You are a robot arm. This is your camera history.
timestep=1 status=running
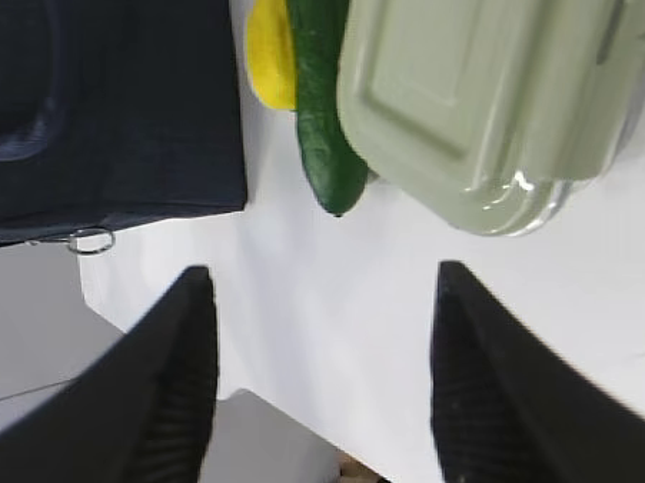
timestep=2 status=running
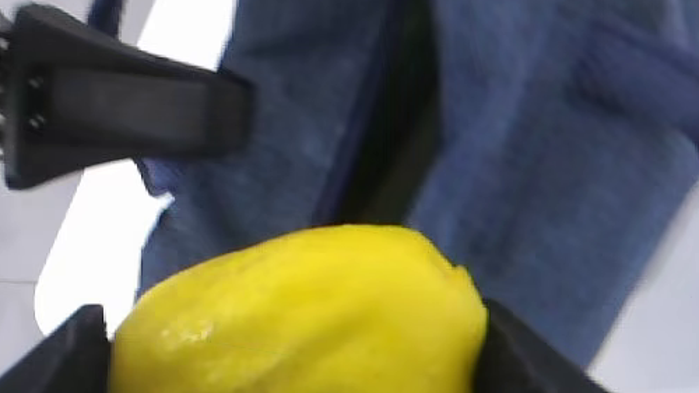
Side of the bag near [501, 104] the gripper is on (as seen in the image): left
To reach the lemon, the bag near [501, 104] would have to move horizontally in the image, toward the left.
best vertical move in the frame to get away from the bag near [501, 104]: down
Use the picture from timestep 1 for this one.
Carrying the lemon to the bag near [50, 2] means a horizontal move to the left in the frame.
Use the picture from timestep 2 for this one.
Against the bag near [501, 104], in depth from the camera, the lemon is closer.
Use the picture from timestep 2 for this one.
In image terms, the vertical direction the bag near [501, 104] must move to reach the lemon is down.
